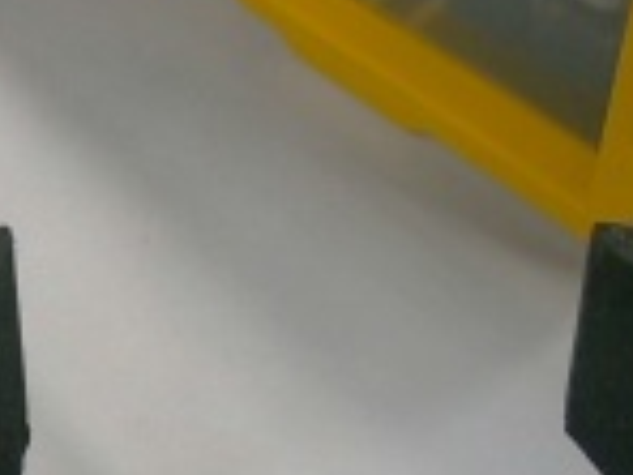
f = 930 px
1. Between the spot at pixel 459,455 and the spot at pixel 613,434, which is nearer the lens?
The spot at pixel 613,434 sits closer.
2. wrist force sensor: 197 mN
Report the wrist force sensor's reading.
197 mN
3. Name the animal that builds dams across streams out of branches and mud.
The beaver
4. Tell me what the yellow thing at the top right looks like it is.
It looks like part of a rigid frame or box edge around a greyish panel, though I can't tell exactly what it belongs to.
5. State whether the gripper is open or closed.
Open
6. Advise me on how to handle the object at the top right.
Move the gripper so more of it is in view, then grasp it gently by its solid rim without pressing on the panel.
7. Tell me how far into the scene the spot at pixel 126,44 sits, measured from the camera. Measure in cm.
I'd say 32.4 centimeters.
